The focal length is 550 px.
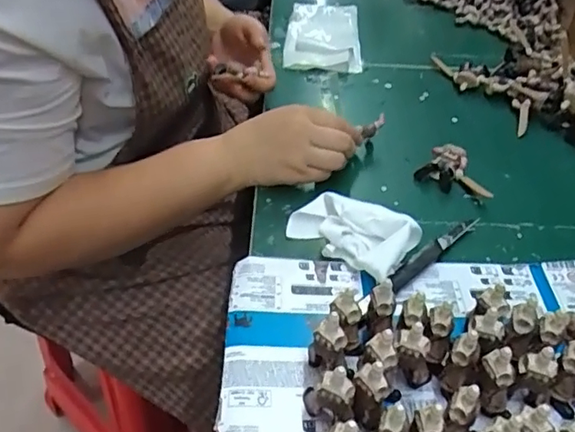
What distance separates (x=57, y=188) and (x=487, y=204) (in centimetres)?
40.2

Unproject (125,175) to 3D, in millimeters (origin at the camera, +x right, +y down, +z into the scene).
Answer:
(-154, -38, 527)

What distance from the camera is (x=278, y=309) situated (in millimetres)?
430

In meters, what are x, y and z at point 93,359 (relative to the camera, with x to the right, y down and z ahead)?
(-0.217, 0.160, 0.620)

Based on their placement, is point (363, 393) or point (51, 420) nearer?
point (363, 393)

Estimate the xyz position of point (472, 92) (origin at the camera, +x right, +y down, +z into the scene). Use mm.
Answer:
(227, -151, 675)

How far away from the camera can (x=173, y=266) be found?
62.5 cm

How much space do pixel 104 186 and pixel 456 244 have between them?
32.7cm

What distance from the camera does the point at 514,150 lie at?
1.963 ft

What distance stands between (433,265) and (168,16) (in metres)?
0.362

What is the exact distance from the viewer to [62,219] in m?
0.510

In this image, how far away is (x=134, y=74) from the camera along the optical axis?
1.743 ft

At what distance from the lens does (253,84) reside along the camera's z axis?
616mm

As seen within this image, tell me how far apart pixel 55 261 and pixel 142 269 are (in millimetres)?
111

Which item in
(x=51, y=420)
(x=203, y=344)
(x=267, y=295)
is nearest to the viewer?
(x=267, y=295)

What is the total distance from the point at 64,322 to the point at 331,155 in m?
0.354

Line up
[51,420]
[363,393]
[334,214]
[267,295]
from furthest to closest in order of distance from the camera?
[51,420] > [334,214] > [267,295] > [363,393]

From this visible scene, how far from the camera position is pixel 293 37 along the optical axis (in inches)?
29.78

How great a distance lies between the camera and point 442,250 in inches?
18.75

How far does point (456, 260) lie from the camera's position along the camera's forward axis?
47.3 centimetres

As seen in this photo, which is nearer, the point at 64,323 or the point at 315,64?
the point at 64,323

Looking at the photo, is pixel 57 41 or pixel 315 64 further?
pixel 315 64

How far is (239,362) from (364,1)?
2.369 feet
